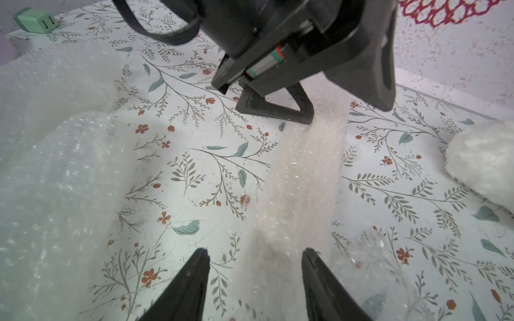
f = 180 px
**Question:** How distant is the bubble wrap near (63,165) from the gripper fingertips?
**Answer:** About 155 mm.

